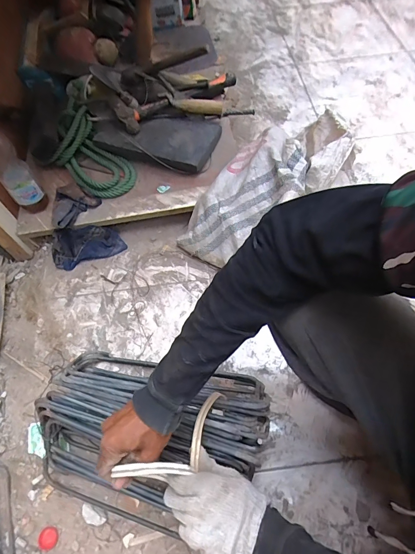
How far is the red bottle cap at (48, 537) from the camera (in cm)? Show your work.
Edges: (47, 526), (47, 551)
Physical size ≈ 4.2 cm
Size in pixels = 551 − 526 = 25 px
Focal length ≈ 330 px
Distance = focal length × physical size / size in pixels = 330 × 4.2 / 25 = 55.4 cm
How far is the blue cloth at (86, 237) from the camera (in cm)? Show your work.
Edges: (72, 183), (72, 270)
Physical size ≈ 20.8 cm
Size in pixels = 270 − 183 = 87 px
Distance = focal length × physical size / size in pixels = 330 × 20.8 / 87 = 78.9 cm
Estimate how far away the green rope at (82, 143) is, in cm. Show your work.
Edges: (66, 105), (131, 189)
Physical size ≈ 27.0 cm
Size in pixels = √((131 − 66)² + (189 − 105)²) = 106 px
Distance = focal length × physical size / size in pixels = 330 × 27.0 / 106 = 84.1 cm
